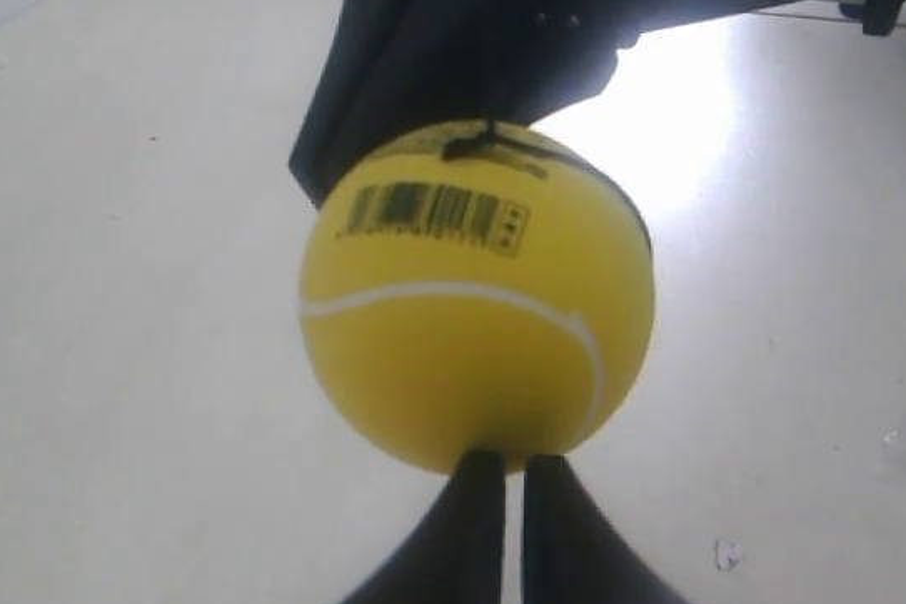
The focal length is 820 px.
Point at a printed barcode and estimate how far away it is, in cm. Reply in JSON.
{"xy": [401, 209], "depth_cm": 12.5}
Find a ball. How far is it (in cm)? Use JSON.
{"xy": [479, 289], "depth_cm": 12.1}
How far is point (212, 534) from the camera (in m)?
0.270
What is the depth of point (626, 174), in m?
0.463
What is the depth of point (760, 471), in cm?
30.2
